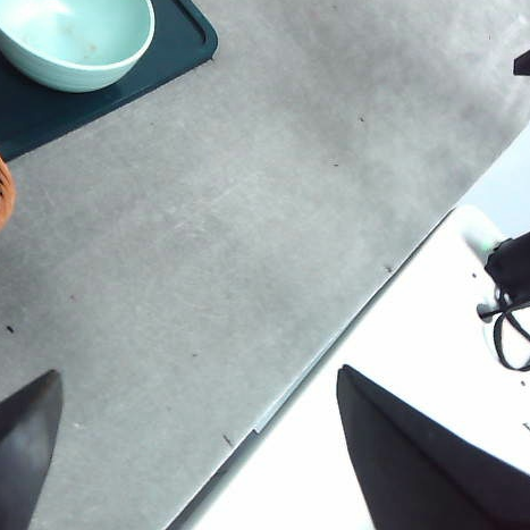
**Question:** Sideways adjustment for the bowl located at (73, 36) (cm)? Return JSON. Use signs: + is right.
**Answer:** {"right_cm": -10.4}

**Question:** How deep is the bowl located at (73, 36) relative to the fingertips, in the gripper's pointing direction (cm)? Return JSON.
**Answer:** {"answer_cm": 34.6}

